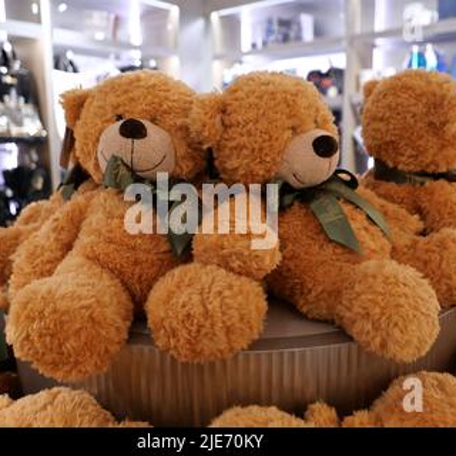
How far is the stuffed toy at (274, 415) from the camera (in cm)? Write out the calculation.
Endpoints: (212, 419), (339, 419)
True size ≈ 11.6 cm
Size in pixels = 339 - 212 = 127 px
Focal length ≈ 540 px
Depth = focal length · true size / size in pixels = 540 · 11.6 / 127 = 49.3 cm
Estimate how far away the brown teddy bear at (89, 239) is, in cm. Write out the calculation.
Endpoints: (155, 70), (61, 380)
True size ≈ 35.2 cm
Size in pixels = √((155 - 61)² + (380 - 70)²) = 324 px
Depth = focal length · true size / size in pixels = 540 · 35.2 / 324 = 58.7 cm
